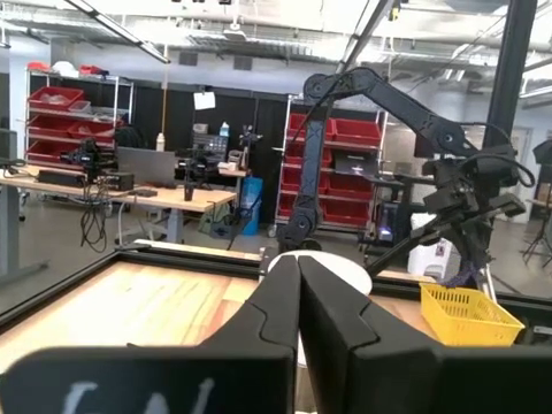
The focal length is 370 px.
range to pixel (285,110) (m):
4.8
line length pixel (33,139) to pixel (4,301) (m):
3.0
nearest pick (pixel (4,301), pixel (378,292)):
pixel (378,292)
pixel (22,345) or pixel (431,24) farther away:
pixel (431,24)
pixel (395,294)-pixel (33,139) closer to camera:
pixel (395,294)
